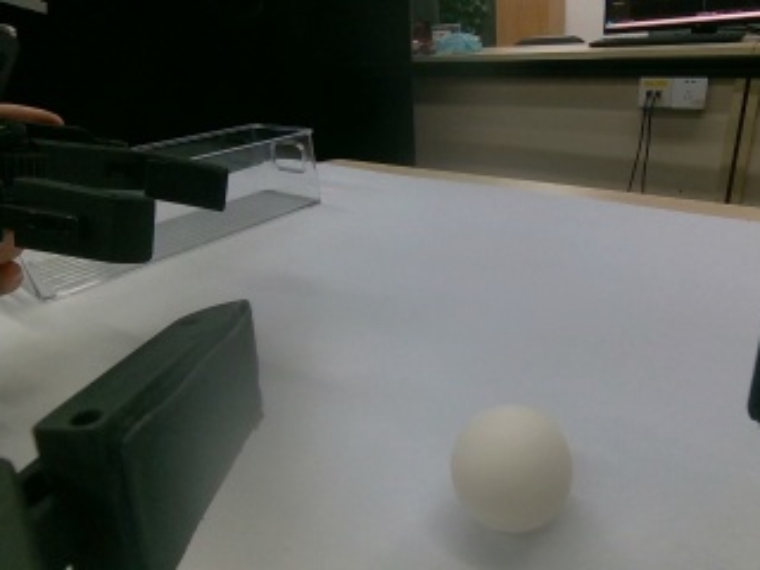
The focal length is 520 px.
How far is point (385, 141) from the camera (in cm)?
140.5
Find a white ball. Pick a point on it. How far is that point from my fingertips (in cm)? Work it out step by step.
Where the fingertips would meet: pixel (496, 314), depth ≈ 11.2 cm
White ball: pixel (509, 466), depth ≈ 15.4 cm
Forward = object depth - fingertip depth = 15.4 - 11.2 = 4.2 cm
Right of the fingertips ≈ 0.7 cm
Down from the fingertips ≈ 4.8 cm
Total distance = √(forward² + right² + down²) = √(4.2² + 0.7² + 4.8²) = 6.4 cm
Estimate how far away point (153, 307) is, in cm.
34.0
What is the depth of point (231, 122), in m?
1.042
